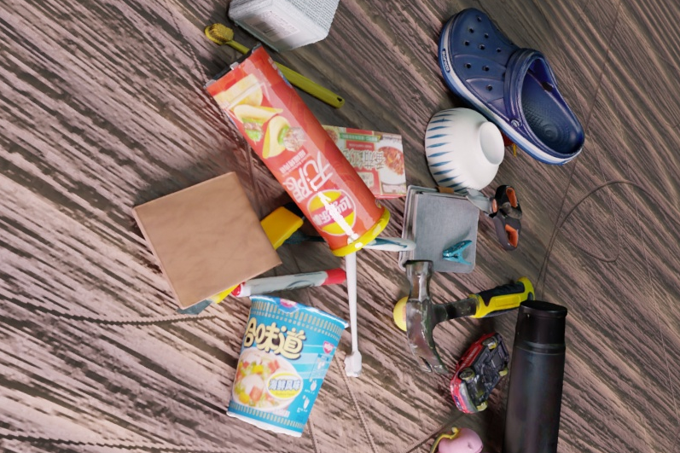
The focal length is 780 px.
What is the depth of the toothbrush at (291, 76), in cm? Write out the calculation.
Opposite edges: (206, 26), (344, 102)
Actual size across the view ~ 16.7 cm
Size in the image = sqrt((344 - 206)**2 + (102 - 26)**2) = 158 px
Depth = focal length * actual size / size in the image = 780 * 16.7 / 158 = 82.4 cm
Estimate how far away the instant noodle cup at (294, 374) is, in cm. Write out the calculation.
Opposite edges: (301, 304), (266, 430)
Actual size across the view ~ 12.0 cm
Size in the image = sqrt((301 - 266)**2 + (430 - 304)**2) = 131 px
Depth = focal length * actual size / size in the image = 780 * 12.0 / 131 = 71.5 cm
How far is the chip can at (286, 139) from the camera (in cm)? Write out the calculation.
Opposite edges: (231, 65), (367, 244)
Actual size across the view ~ 22.1 cm
Size in the image = sqrt((367 - 231)**2 + (244 - 65)**2) = 225 px
Depth = focal length * actual size / size in the image = 780 * 22.1 / 225 = 76.6 cm
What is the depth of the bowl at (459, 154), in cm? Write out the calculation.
Opposite edges: (462, 107), (462, 190)
Actual size across the view ~ 10.7 cm
Size in the image = 190 - 107 = 83 px
Depth = focal length * actual size / size in the image = 780 * 10.7 / 83 = 100.6 cm
